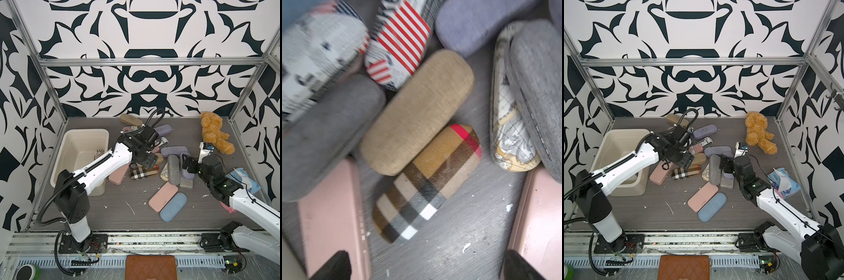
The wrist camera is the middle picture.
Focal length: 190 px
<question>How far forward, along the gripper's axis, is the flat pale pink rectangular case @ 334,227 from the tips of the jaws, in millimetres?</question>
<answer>102mm along the approach axis.</answer>
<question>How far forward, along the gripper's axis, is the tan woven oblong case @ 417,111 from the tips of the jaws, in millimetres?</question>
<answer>146mm along the approach axis.</answer>
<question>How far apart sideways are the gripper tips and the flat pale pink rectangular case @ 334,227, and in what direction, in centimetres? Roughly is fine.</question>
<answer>Just about 10cm left.</answer>
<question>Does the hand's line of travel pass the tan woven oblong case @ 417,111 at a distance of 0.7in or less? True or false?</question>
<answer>False</answer>
